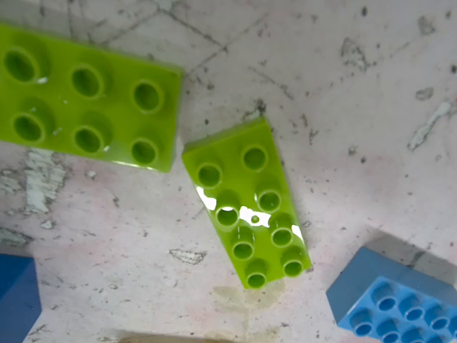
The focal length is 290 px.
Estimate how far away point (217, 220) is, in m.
0.107
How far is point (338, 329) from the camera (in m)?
0.166
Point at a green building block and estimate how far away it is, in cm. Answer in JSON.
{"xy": [40, 90], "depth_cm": 8.4}
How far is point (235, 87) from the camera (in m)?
0.099
